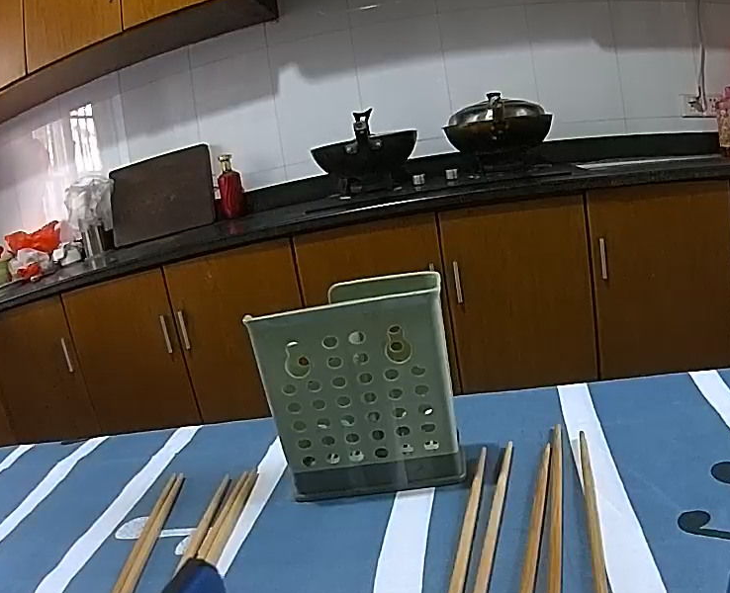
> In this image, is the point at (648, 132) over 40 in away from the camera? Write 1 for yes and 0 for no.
1
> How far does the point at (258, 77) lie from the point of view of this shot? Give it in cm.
207.5 cm
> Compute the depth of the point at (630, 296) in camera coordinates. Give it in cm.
151.2 cm
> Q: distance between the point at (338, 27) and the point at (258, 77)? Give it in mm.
328 mm
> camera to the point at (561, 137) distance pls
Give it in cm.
198.4 cm
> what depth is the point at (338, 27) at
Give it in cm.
200.6 cm
